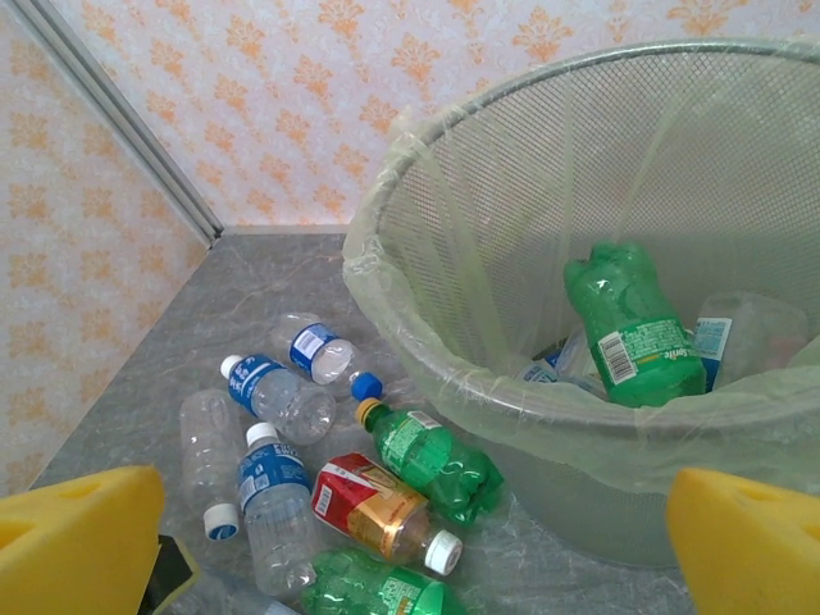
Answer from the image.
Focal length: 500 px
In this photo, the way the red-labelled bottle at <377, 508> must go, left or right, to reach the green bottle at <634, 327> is right.
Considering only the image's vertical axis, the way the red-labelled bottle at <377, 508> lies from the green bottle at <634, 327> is down.
